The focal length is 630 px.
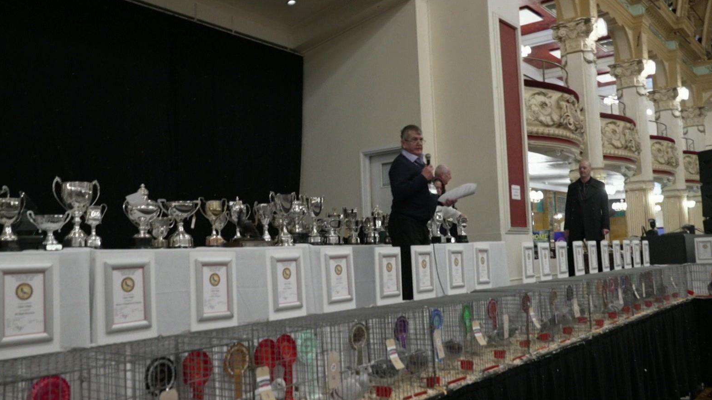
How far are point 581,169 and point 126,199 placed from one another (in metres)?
4.83

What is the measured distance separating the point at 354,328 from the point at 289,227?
1175mm

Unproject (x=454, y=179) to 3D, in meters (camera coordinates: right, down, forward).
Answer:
(1.07, -0.22, 6.77)

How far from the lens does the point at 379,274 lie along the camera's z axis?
2699 mm

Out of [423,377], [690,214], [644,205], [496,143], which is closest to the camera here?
[423,377]

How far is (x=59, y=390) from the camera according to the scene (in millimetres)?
1342

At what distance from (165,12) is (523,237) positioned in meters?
4.52

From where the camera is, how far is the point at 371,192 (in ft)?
24.3

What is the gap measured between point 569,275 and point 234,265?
148 inches

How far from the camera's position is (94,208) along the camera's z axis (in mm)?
2493

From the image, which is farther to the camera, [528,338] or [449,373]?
[528,338]

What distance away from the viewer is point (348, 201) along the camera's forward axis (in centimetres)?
756

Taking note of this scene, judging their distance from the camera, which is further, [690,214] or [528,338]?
[690,214]

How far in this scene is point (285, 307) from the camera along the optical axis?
2.29 meters

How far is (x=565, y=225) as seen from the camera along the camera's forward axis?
6326mm

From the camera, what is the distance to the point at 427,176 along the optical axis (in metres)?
3.19

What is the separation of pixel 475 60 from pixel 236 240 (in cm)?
452

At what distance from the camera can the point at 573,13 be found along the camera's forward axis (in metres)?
10.4

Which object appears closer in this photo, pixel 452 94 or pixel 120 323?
pixel 120 323

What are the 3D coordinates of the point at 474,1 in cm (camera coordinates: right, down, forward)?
(127, -214, 672)

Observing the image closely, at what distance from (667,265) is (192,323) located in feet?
16.0

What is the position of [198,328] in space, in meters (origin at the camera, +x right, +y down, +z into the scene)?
(-0.52, 0.43, 2.08)

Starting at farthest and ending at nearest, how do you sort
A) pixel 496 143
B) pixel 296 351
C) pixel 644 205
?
pixel 644 205
pixel 496 143
pixel 296 351
